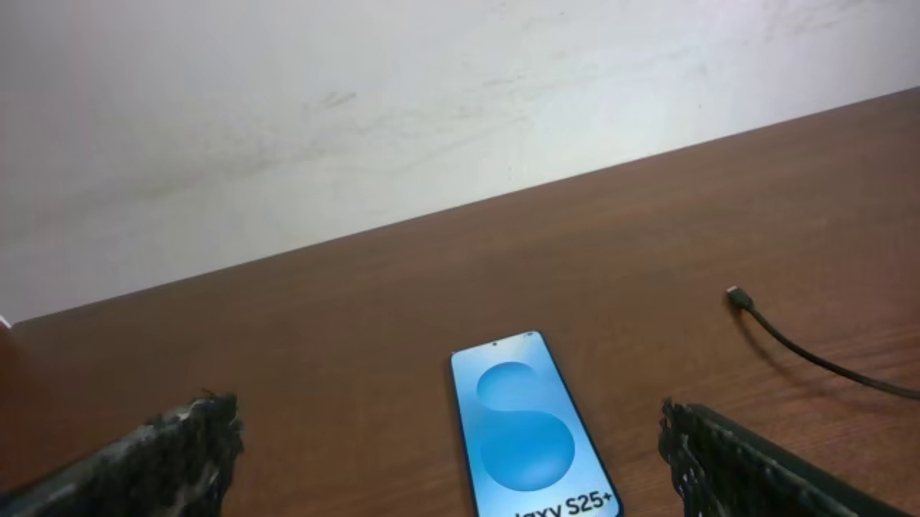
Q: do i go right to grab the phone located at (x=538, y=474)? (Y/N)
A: Y
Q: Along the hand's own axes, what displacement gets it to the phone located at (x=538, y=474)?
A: 4.5 centimeters right, 15.7 centimeters down, 11.5 centimeters forward
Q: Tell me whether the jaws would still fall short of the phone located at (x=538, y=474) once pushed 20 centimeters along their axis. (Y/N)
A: N
